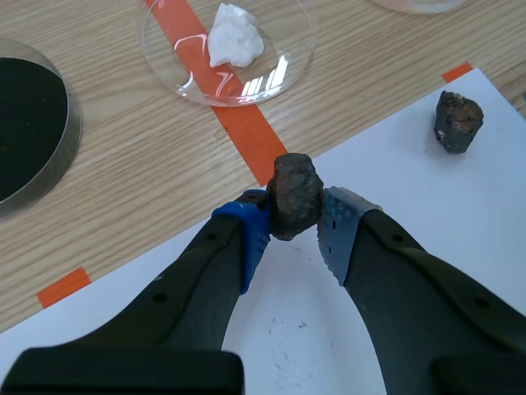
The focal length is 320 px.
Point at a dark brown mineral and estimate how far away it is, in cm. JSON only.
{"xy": [293, 196], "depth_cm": 12.0}
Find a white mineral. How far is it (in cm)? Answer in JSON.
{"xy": [233, 34], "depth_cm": 15.4}
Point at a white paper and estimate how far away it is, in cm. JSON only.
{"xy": [427, 213], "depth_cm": 14.8}
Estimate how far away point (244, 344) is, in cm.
12.7
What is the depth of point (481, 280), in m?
0.140
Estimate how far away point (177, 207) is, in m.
0.142
